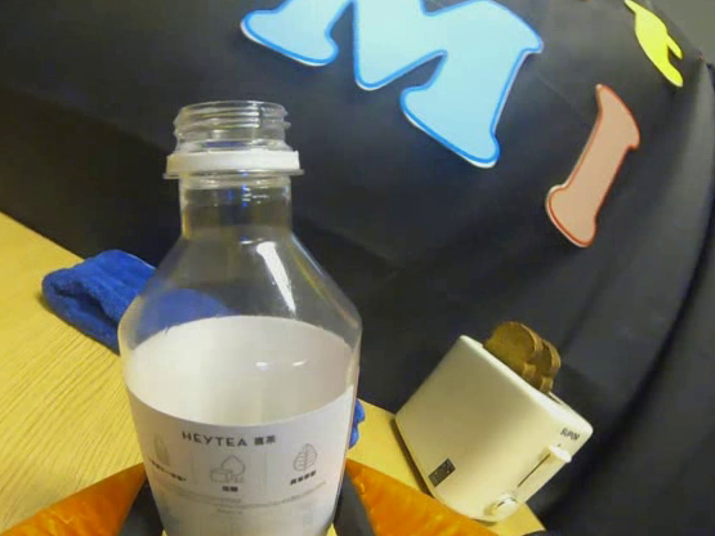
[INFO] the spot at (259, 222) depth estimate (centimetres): 9
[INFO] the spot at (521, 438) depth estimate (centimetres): 33
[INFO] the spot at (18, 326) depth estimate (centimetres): 24
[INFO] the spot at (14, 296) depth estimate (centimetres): 27
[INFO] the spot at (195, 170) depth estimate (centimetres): 9
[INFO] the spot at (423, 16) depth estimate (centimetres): 44
